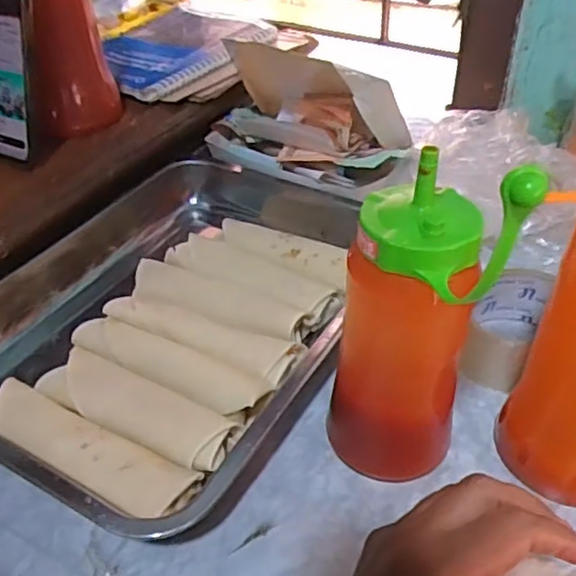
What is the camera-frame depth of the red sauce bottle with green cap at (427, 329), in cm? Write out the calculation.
Edges: (520, 166), (396, 483)
Actual size parallel to the image plane: about 19.0 cm
Apparent size = sqrt((520 - 396)^2 + (483 - 166)^2) = 340 px
Focal length: about 640 px
Distance from the camera = focal length * actual size / apparent size = 640 * 19.0 / 340 = 35.8 cm
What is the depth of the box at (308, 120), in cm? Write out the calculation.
Edges: (219, 120), (410, 177)
Actual size parallel to the image plane: about 18.8 cm
Apparent size = sqrt((410 - 219)^2 + (177 - 120)^2) = 199 px
Distance from the camera = focal length * actual size / apparent size = 640 * 18.8 / 199 = 60.5 cm
